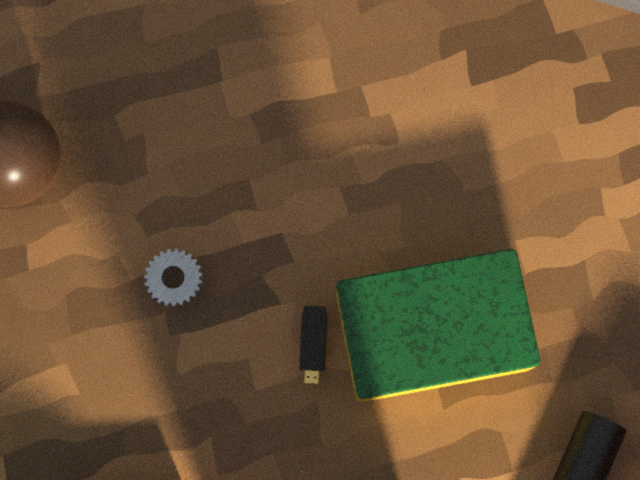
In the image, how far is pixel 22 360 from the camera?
662 mm

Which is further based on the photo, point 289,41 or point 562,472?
point 289,41

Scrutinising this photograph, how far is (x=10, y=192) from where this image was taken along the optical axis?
0.636 meters

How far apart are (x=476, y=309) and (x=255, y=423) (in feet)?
0.432

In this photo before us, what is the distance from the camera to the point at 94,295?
2.192ft

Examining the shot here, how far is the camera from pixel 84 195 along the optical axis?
678mm

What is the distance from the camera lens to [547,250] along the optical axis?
67.1 centimetres

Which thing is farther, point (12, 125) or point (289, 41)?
point (289, 41)

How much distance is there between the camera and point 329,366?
0.661 metres

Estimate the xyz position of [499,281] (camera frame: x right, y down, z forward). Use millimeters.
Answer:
(92, 21, 634)

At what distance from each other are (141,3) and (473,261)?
23.9 centimetres

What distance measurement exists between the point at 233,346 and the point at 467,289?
129 mm

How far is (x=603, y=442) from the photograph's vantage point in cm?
62.8

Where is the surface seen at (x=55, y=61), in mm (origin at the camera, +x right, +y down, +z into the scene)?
(-148, -100, 692)

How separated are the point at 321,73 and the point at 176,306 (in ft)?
0.501

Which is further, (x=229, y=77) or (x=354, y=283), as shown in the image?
(x=229, y=77)

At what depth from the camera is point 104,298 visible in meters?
0.668
